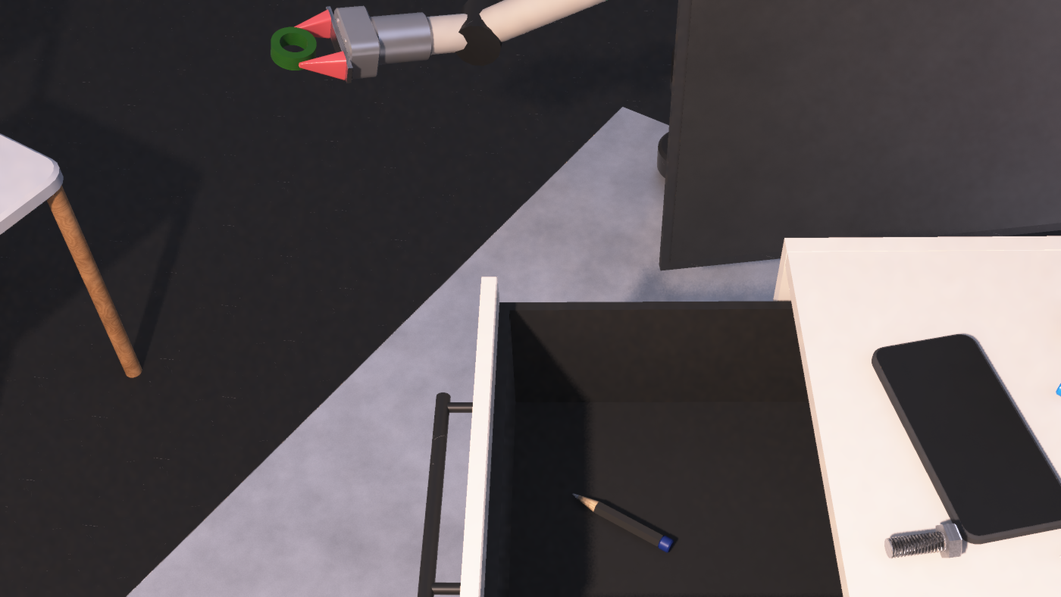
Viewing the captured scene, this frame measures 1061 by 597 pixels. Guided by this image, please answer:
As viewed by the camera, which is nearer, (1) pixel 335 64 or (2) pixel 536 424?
(2) pixel 536 424

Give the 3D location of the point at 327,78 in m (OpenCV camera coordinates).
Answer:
(-0.450, -0.488, 2.593)

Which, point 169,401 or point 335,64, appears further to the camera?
point 169,401

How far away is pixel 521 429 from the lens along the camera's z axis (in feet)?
3.083

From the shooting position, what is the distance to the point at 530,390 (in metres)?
0.946

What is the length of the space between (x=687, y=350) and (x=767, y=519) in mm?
140

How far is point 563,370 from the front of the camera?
92.7 cm

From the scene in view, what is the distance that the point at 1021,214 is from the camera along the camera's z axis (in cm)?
113.6

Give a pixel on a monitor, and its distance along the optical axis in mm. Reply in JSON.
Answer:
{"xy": [859, 123], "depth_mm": 1028}

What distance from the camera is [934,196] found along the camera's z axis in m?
1.105

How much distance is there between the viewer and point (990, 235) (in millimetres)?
1155

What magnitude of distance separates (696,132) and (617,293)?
0.991 feet

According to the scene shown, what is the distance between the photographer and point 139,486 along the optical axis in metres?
1.877

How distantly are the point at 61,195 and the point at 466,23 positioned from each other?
719mm

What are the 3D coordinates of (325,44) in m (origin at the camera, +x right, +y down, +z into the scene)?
(-0.470, -0.583, 2.680)

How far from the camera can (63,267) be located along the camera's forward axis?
2.217 m

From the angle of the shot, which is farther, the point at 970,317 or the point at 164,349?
the point at 164,349

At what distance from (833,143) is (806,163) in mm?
29
